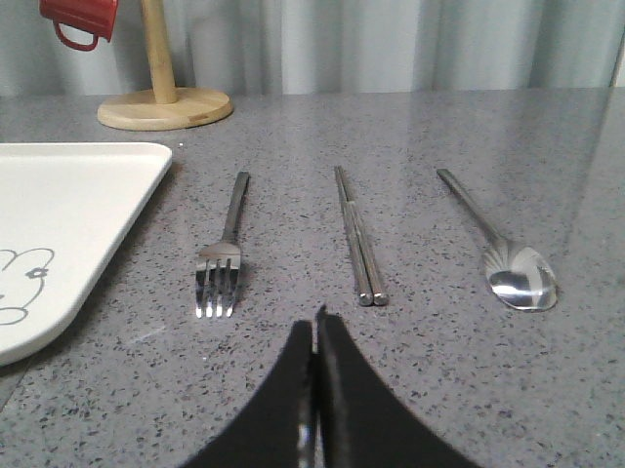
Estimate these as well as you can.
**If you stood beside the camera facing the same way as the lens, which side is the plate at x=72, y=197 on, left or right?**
Left

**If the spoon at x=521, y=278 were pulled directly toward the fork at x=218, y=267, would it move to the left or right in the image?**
Left

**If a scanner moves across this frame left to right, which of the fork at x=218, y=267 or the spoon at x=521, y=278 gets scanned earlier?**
The fork

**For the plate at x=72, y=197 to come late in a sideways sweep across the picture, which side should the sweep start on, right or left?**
Right

